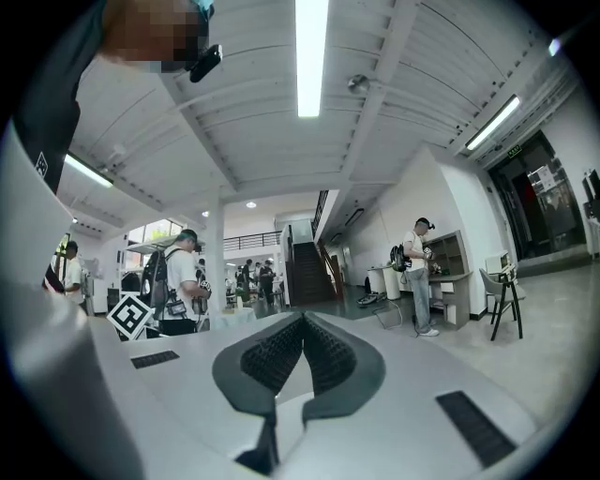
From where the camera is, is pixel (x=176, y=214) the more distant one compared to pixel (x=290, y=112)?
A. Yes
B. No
A

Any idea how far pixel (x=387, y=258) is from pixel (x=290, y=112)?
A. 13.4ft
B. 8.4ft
A

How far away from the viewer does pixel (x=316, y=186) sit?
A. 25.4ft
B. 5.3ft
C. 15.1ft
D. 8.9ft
D

